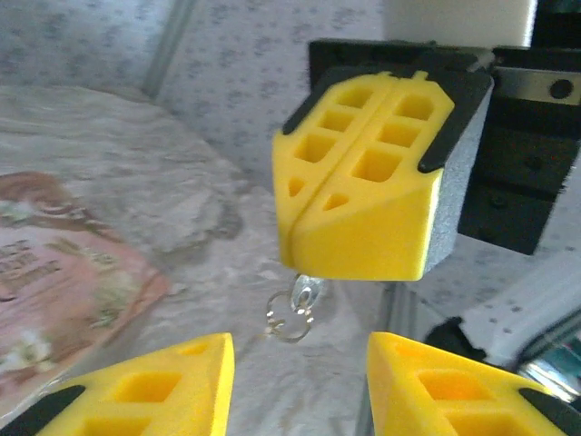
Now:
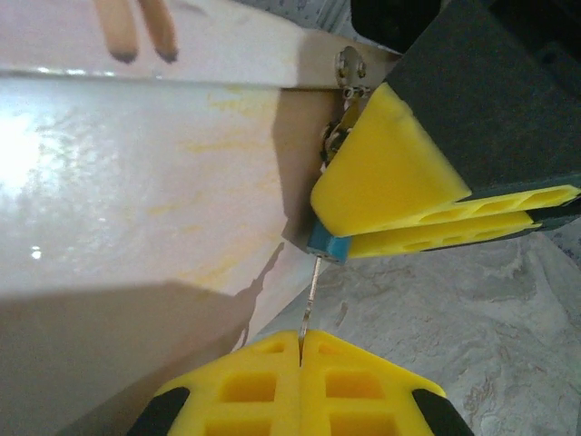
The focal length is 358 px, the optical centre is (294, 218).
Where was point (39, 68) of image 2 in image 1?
out of view
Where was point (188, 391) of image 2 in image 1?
on the gripper
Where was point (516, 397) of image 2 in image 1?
[318, 402]
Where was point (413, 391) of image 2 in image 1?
on the gripper
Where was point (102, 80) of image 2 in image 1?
out of view
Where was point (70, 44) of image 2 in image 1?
out of view
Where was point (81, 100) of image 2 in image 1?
out of view
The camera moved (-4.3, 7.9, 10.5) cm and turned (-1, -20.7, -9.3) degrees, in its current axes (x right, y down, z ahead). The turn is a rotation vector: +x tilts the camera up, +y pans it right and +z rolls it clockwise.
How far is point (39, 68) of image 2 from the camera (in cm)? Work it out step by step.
In image 1: out of view, so can't triangulate
Depth by eye ≈ 3.8 cm
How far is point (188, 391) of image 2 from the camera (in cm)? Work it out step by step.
In image 1: it moves with the camera, so can't triangulate
Depth by eye ≈ 6.3 cm
